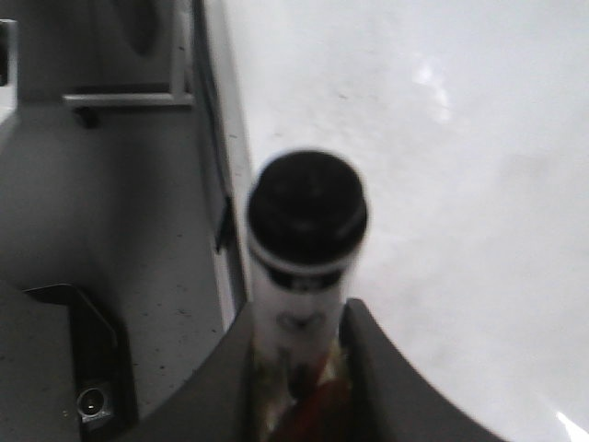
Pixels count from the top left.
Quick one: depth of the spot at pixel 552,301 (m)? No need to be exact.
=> Roughly 0.22 meters from the viewpoint.
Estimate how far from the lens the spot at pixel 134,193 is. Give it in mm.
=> Approximately 1045 millimeters.
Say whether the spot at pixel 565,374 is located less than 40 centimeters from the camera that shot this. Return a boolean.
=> True
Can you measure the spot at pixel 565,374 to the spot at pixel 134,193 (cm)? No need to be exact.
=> About 98 centimeters.
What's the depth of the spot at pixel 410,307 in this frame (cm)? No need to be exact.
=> Around 26 centimeters.
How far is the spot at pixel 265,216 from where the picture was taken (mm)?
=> 61 millimeters, roughly.
